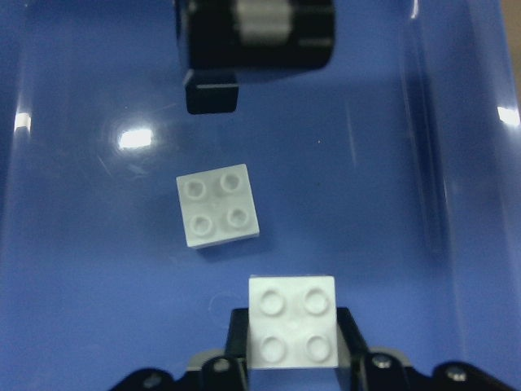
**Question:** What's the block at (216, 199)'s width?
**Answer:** 3.2 cm

